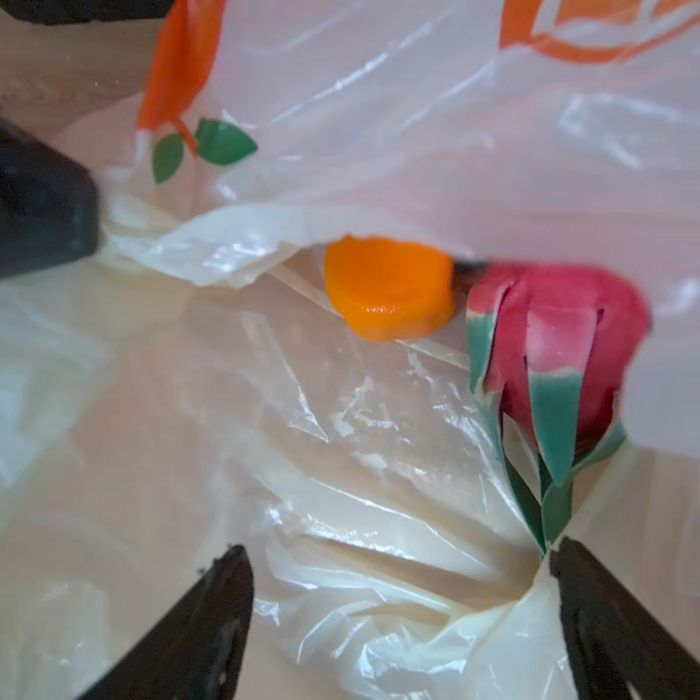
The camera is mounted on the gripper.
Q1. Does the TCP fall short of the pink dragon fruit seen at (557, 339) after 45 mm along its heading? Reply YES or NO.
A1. YES

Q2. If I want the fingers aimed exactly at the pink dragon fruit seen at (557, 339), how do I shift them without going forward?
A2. 58 mm to the right / 21 mm up

